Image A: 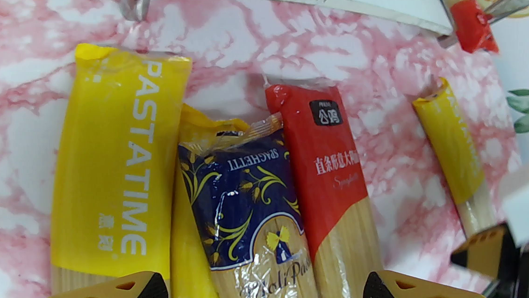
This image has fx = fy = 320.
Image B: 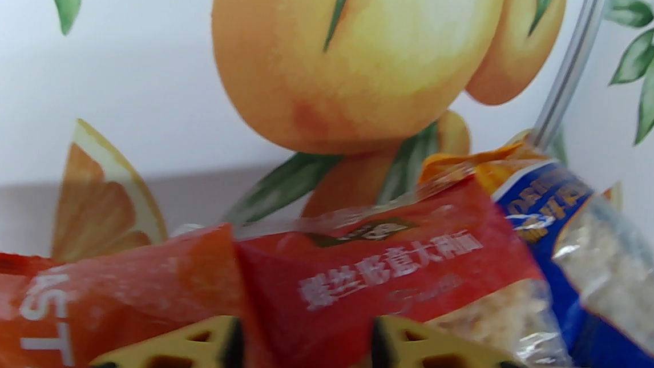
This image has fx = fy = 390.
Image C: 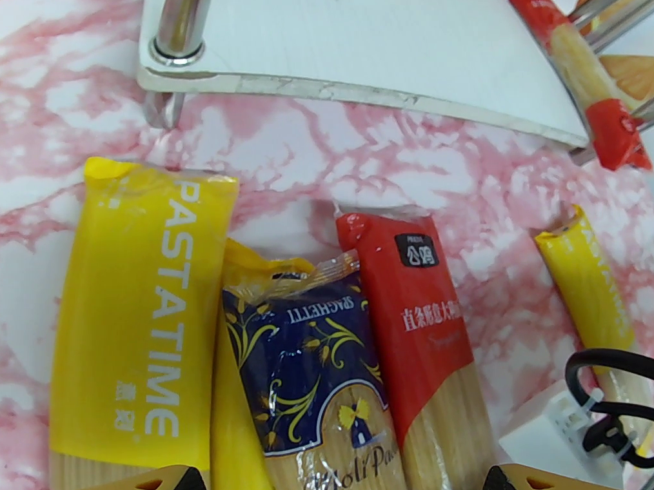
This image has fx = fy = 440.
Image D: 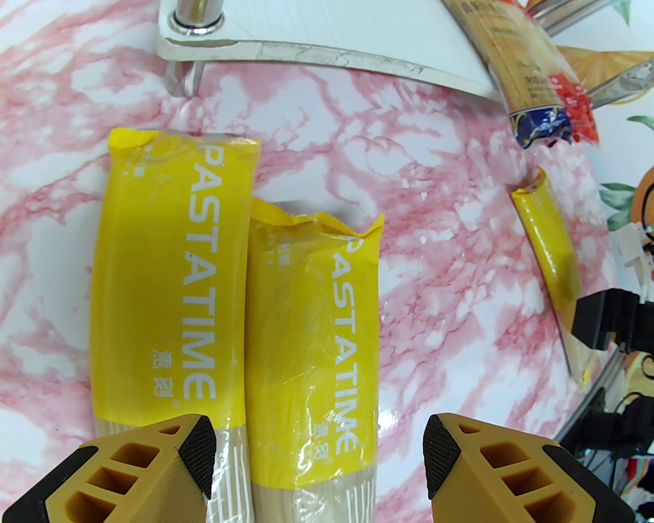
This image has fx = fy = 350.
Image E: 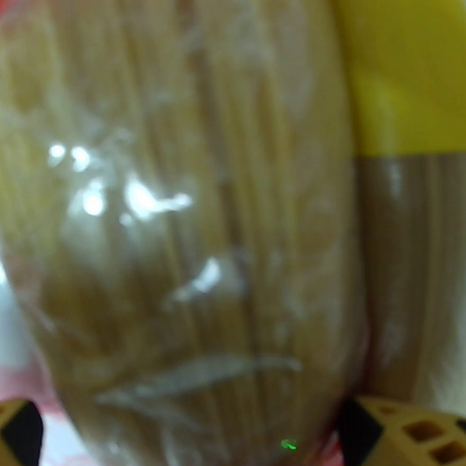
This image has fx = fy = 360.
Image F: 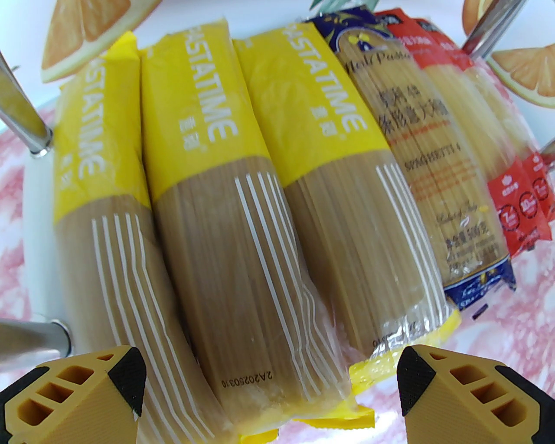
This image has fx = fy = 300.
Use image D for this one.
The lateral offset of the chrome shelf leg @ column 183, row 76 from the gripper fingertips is 69mm to the left.
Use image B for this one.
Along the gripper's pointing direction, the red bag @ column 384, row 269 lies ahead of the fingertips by 32mm.
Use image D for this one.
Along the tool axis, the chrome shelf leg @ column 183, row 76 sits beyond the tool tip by 147mm.
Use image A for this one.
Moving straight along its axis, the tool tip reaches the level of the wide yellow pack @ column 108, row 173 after 86mm.
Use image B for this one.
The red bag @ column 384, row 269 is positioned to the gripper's right.
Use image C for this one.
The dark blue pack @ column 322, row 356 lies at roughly 188mm from the camera.
